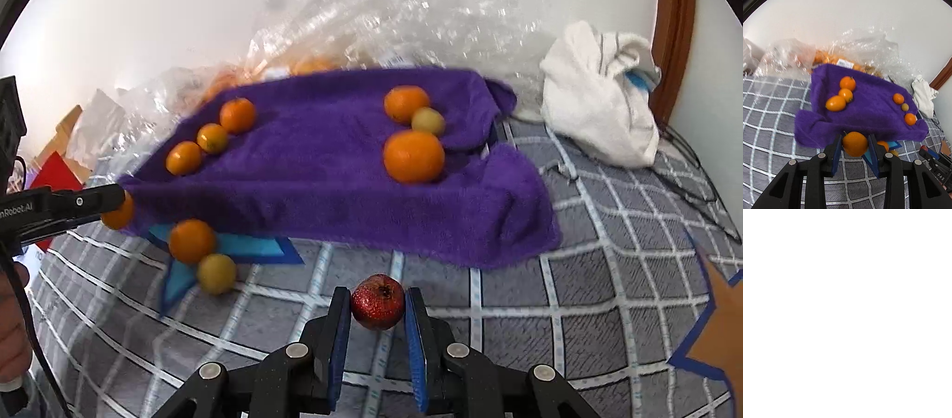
How far is the surface at x=898, y=71 from the purple towel near x=869, y=116 in cm? Roughly is fine. -> ~31 centimetres.
How far does the camera sit from the purple towel near x=869, y=116 in cm? Roughly is fine. -> ~23 centimetres.
Looking at this photo, what's the depth of the surface at x=804, y=61 in cm? Roughly is fine. -> ~25 centimetres.
How far does the small green fruit near x=904, y=107 lie from the point of view of this shot in cm? Roughly is fine. -> ~29 centimetres.
